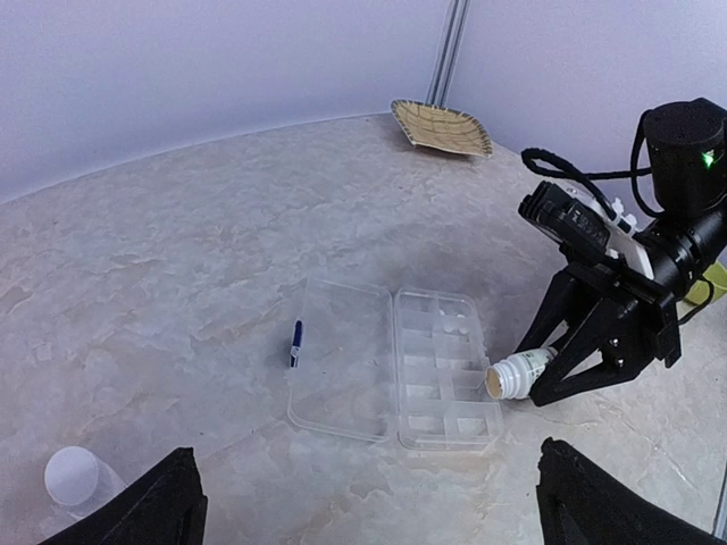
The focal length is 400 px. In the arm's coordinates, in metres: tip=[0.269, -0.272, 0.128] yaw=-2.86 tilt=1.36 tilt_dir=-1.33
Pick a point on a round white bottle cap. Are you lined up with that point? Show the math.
Round white bottle cap: pixel (72, 470)
Where the gripper would land if lowered straight down: below the image
Error right in the image ≈ -0.117 m
Error up in the image ≈ 0.005 m
Image right, in the arm's axes = (cos(yaw), sin(yaw)) = (cos(-2.86), sin(-2.86)) = (-0.961, -0.278)
Image up, in the arm's axes = (-sin(yaw), cos(yaw)) = (0.278, -0.961)
Move = error right * image right + error up * image up = -0.117 * (-0.961, -0.278) + 0.005 * (0.278, -0.961) = (0.114, 0.028) m
Target = tip + move = (0.269, -0.272) + (0.114, 0.028) = (0.383, -0.244) m
Distance to move = sqrt(0.114^2 + 0.028^2) = 0.117 m
Lined up (within 0.02 m)? 0.117 >= 0.02, so no
